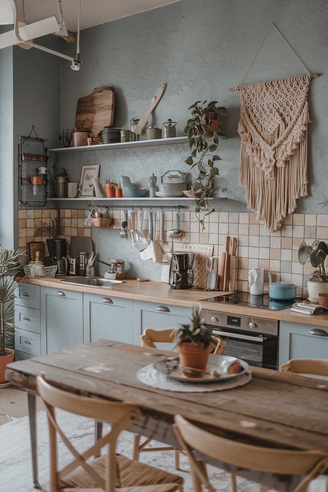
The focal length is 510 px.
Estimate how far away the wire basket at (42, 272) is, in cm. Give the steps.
Opposite edges: (23, 270), (56, 270)
Physical size ≈ 31.1 cm
Size in the image = 56 − 23 = 33 px
Depth = focal length × physical size / size in the image = 510 × 31.1 / 33 = 480.6 cm
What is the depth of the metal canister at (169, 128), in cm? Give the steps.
Opposite edges: (169, 118), (169, 138)
Physical size ≈ 16.5 cm
Size in the image = 138 − 118 = 20 px
Depth = focal length × physical size / size in the image = 510 × 16.5 / 20 = 420.8 cm
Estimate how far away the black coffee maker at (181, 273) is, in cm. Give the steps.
Opposite edges: (182, 252), (181, 289)
Physical size ≈ 30.3 cm
Size in the image = √((182 − 181)² + (289 − 252)²) = 37 px
Depth = focal length × physical size / size in the image = 510 × 30.3 / 37 = 417.6 cm
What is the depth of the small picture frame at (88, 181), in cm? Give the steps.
Opposite edges: (91, 165), (87, 197)
Physical size ≈ 31.9 cm
Size in the image = √((91 − 87)² + (197 − 165)²) = 32 px
Depth = focal length × physical size / size in the image = 510 × 31.9 / 32 = 508.4 cm
